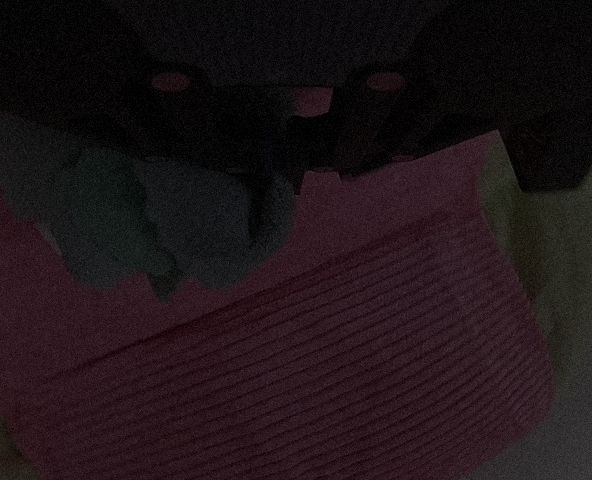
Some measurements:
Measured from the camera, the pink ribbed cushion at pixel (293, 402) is 0.45 meters away.
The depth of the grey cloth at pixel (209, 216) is 0.11 meters.
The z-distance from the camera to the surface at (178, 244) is 0.12 meters.
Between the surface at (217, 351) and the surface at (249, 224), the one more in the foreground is the surface at (249, 224).
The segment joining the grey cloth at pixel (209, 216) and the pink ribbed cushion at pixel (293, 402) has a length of 0.40 meters.
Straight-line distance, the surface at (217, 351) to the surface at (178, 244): 0.37 meters.
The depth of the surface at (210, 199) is 0.11 meters.
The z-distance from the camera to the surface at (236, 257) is 0.12 meters.
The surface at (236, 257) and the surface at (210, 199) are 0.02 meters apart.
